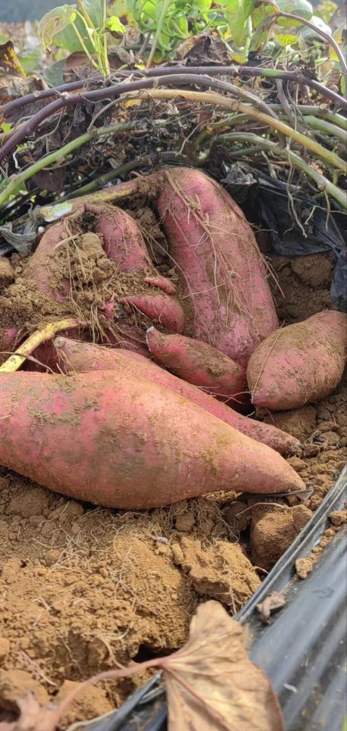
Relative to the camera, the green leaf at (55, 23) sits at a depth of 38.8 inches.
